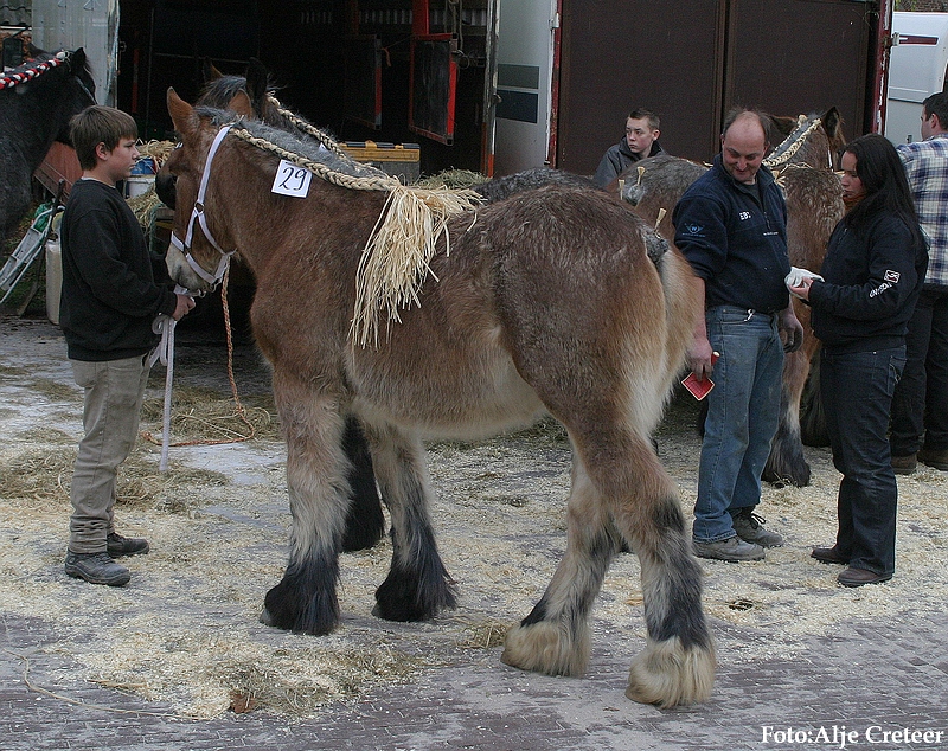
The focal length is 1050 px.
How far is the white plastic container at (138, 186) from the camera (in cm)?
844.5
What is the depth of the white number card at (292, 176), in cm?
425.0
